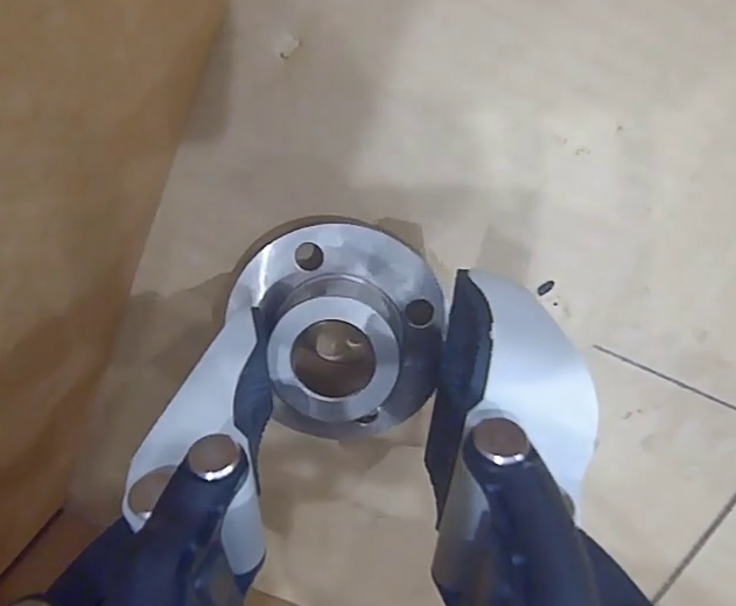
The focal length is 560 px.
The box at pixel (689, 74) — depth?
142 mm.
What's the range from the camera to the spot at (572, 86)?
143 mm.
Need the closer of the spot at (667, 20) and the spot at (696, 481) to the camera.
The spot at (667, 20).
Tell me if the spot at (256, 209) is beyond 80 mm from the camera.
Yes.
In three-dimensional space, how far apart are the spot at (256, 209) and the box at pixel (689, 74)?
119 mm.
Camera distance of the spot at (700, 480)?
169 mm.
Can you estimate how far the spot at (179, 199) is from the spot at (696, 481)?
176 mm.
